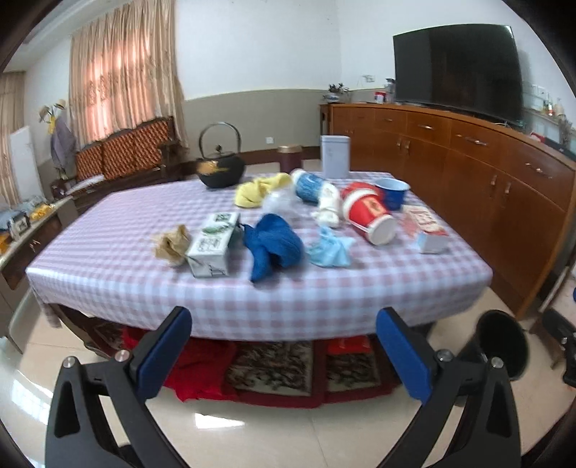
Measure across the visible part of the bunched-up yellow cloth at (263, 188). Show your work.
Physical size ~ 13.3 cm
Endpoints: (234, 202), (290, 177)
Size in pixels = sqrt((290 - 234)**2 + (202 - 177)**2) = 61 px
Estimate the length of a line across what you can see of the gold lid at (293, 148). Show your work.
Physical size ~ 6.9 cm
Endpoints: (277, 149), (302, 148)
Size in pixels = sqrt((302 - 277)**2 + (149 - 148)**2) = 25 px
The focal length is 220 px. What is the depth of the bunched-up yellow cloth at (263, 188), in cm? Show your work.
Depth = focal length * physical size / size in pixels = 220 * 13.3 / 61 = 48.0 cm
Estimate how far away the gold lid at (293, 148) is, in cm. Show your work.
Depth = focal length * physical size / size in pixels = 220 * 6.9 / 25 = 60.7 cm
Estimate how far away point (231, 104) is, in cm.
217.3
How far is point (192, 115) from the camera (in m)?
2.136
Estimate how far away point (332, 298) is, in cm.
25.8
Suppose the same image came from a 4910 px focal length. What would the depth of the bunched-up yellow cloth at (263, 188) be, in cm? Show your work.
Depth = focal length * physical size / size in pixels = 4910 * 13.3 / 61 = 1070.5 cm
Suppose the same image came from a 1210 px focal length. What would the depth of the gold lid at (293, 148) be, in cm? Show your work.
Depth = focal length * physical size / size in pixels = 1210 * 6.9 / 25 = 334.0 cm
